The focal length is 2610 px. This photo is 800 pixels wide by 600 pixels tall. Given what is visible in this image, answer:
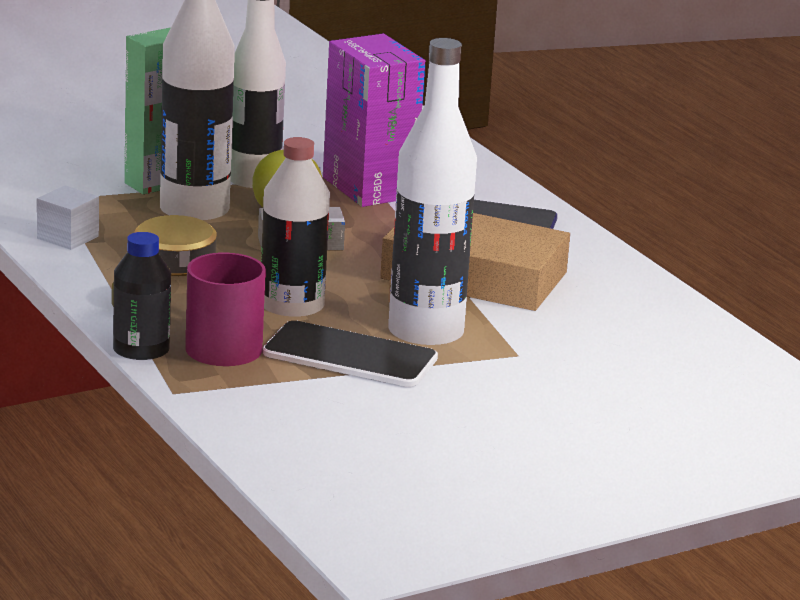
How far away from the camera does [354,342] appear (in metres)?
2.553

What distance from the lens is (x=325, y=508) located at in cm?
227.4

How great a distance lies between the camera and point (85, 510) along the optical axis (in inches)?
145.87

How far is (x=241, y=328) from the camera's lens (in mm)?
2496

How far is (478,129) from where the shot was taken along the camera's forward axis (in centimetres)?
512.9

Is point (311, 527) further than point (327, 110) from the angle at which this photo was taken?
No

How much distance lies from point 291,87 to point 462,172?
0.735m

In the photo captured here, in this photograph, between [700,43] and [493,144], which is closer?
[493,144]

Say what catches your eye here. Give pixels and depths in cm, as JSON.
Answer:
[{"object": "bottle", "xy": [142, 300], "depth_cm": 248.4}]

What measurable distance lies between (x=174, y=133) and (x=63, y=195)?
138mm

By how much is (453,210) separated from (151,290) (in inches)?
11.82

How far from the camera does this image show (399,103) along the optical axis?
284.6 centimetres

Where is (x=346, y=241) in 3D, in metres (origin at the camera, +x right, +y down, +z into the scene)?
(-0.057, -0.063, 2.792)

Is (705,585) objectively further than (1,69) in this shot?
Yes

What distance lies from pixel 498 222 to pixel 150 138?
402 millimetres

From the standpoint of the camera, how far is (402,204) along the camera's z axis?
8.304 feet

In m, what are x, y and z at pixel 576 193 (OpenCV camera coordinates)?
(0.329, -0.198, 4.863)

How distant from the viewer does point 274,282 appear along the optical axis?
2.607 m
